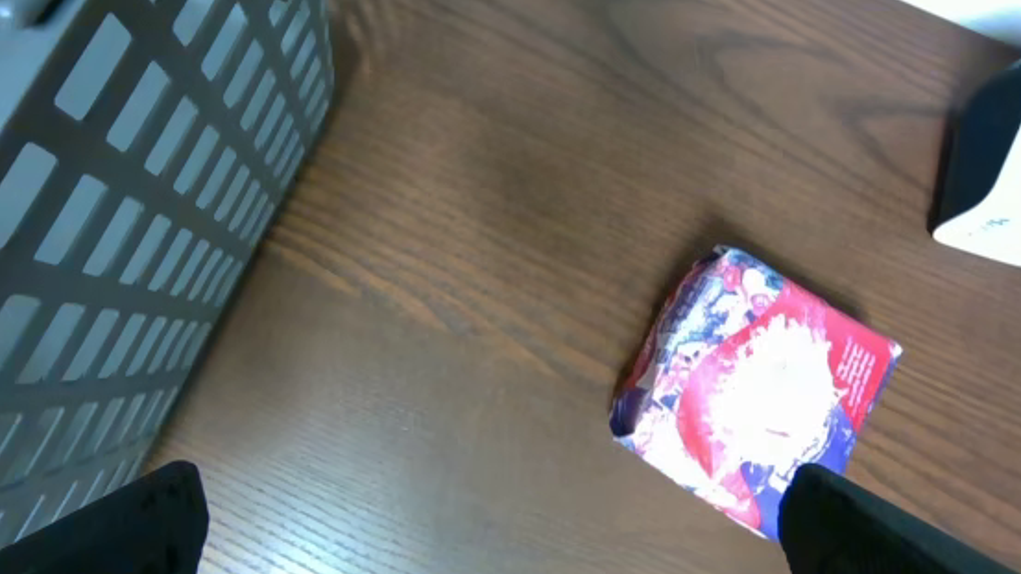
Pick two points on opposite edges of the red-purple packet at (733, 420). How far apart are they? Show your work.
Physical size ≈ 13.0 cm
Endpoints: (692, 490), (810, 294)
Size in pixels = sqrt((810 - 692)^2 + (490 - 294)^2) = 229 px
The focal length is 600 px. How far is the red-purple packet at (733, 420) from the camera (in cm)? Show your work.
Distance = focal length * physical size / size in pixels = 600 * 13.0 / 229 = 34.1 cm
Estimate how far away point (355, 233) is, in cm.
38.5
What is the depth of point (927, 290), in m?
0.407
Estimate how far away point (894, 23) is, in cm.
43.9
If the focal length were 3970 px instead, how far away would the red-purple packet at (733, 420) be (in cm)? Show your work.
Distance = focal length * physical size / size in pixels = 3970 * 13.0 / 229 = 225.4 cm
